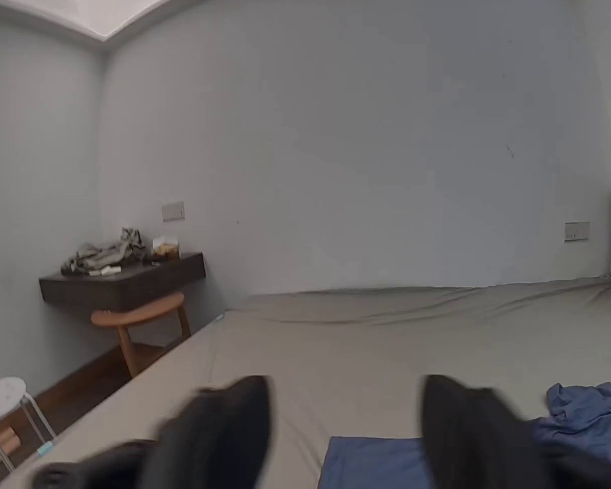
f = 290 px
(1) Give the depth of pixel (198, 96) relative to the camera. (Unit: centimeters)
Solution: Its depth is about 144.3 cm.
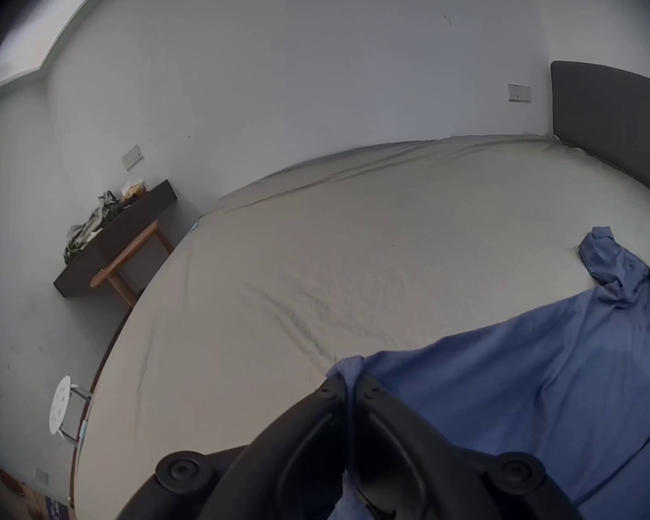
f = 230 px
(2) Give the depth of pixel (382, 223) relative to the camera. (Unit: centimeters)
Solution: Its depth is about 48.9 cm.
